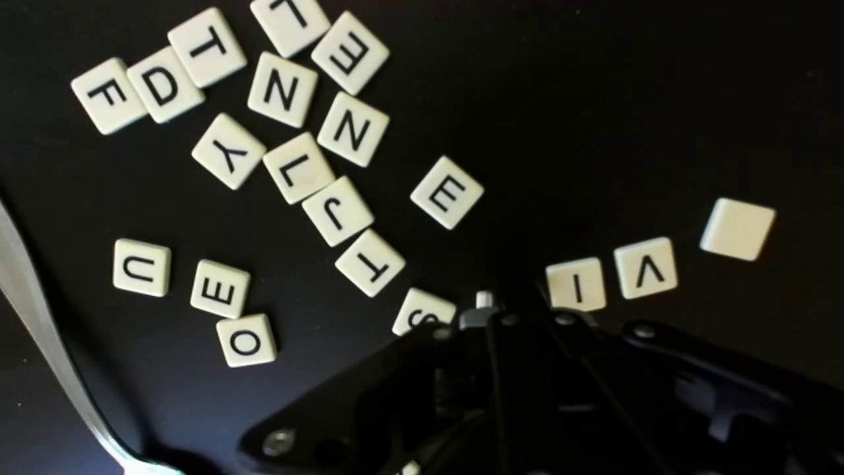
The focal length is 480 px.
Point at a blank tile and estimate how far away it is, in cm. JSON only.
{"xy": [737, 229], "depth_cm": 16.7}
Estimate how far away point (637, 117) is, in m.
0.158
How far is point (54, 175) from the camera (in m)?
0.170
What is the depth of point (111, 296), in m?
0.182
